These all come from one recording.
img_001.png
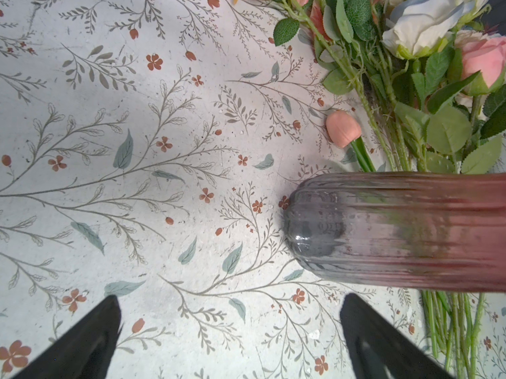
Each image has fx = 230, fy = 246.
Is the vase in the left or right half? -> Right
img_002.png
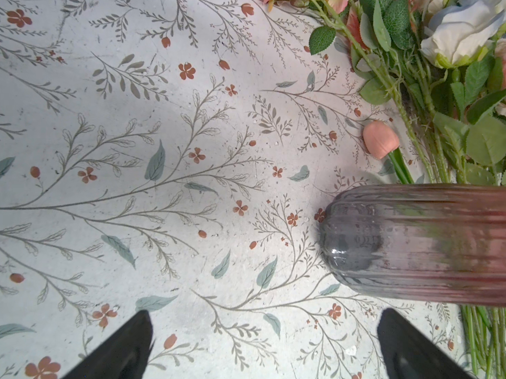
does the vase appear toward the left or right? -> Right
